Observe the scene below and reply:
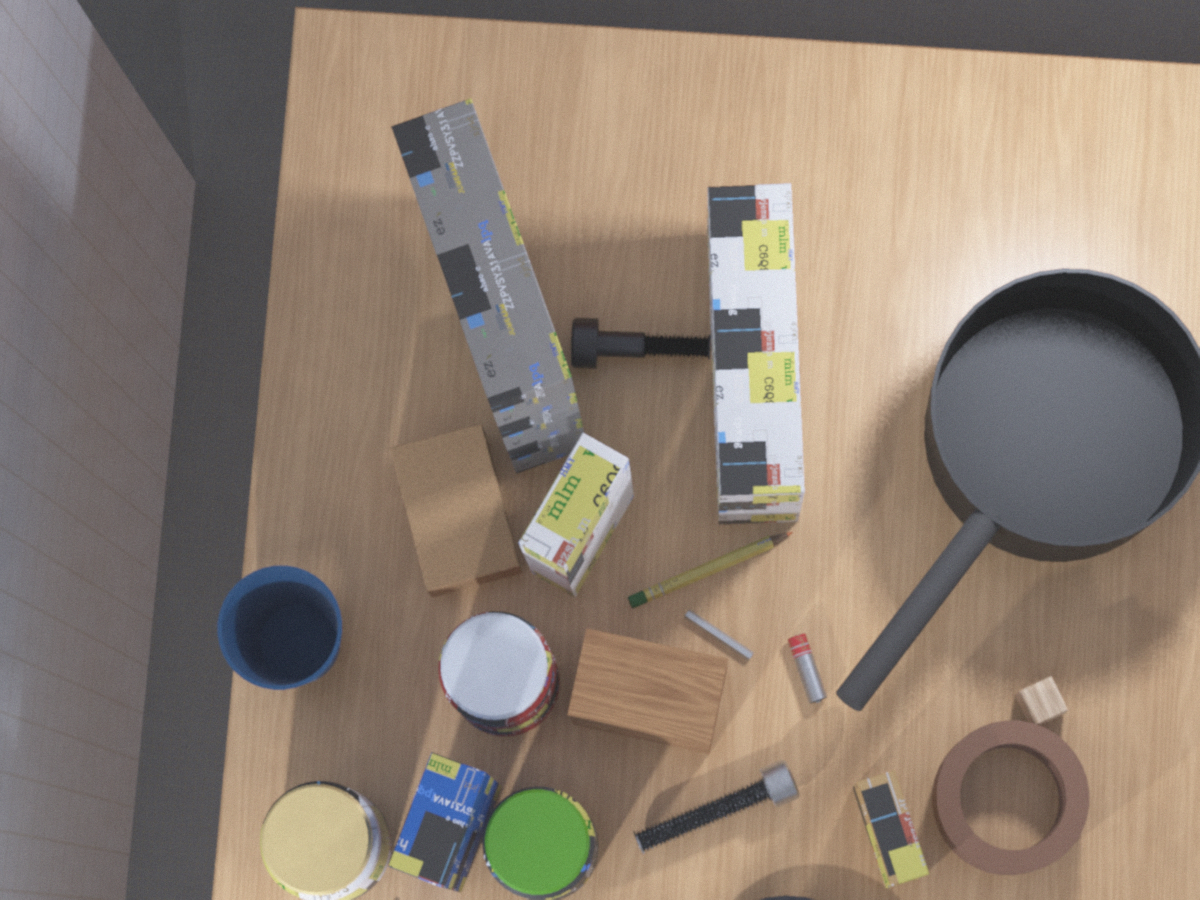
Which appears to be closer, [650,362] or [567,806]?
[567,806]

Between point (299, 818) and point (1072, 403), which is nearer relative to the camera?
point (299, 818)

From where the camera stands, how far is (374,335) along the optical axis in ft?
7.785

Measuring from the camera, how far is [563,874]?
2186 mm

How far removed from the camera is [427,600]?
233.9 centimetres

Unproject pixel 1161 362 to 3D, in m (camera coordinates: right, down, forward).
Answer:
(0.417, -0.065, 2.340)

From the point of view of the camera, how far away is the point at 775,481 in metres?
2.194

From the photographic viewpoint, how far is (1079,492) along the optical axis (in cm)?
233.2

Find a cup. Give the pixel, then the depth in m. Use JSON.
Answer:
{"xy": [280, 628], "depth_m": 2.336}

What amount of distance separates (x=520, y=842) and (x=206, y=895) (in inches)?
32.77

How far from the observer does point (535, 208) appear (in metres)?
2.384

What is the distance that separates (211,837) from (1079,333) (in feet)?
3.426

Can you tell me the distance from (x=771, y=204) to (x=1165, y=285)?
1.095ft

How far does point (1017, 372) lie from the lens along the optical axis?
2.348 m

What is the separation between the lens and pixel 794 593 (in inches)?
91.78

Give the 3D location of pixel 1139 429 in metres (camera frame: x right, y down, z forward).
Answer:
(0.400, -0.015, 2.338)

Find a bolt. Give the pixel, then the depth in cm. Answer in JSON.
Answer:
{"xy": [627, 344], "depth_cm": 233.6}

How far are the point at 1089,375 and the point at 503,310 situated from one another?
0.509m
